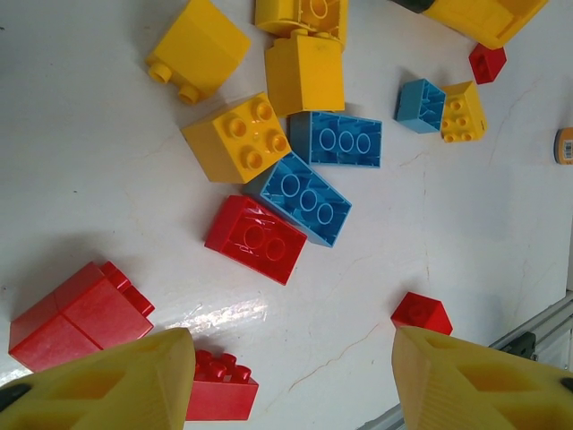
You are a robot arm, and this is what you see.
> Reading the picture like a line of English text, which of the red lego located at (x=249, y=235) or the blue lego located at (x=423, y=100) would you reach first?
the red lego
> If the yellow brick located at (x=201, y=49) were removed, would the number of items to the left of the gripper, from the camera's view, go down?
yes
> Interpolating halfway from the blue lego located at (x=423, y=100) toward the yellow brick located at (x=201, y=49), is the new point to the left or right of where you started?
left
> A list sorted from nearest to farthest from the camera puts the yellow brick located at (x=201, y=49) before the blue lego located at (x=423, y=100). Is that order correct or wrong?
correct
